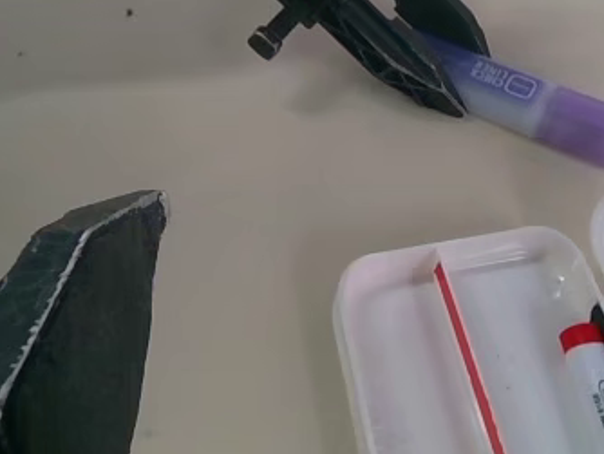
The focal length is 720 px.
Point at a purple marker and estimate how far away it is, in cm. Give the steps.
Pixel: (561, 118)
Opposite edges: (511, 129), (531, 76)
Size in pixels = √((531 - 511)² + (129 - 76)²) = 57 px
Physical size ≈ 2.4 cm
Depth = focal length × physical size / size in pixels = 720 × 2.4 / 57 = 30.3 cm
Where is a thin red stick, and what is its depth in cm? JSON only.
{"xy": [440, 274], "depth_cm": 25.6}
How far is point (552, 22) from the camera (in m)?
0.35
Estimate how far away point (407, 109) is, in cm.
31.1
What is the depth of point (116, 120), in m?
0.30
